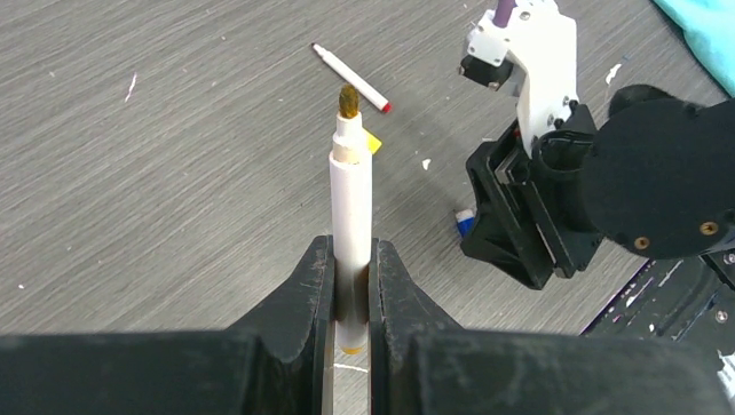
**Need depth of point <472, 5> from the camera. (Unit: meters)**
0.47 m

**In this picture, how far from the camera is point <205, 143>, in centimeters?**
37 cm

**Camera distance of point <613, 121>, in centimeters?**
19 cm

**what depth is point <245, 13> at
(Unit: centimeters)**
41 cm

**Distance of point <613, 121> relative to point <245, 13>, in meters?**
0.32 m

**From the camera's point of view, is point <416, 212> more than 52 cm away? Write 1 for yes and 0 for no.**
0

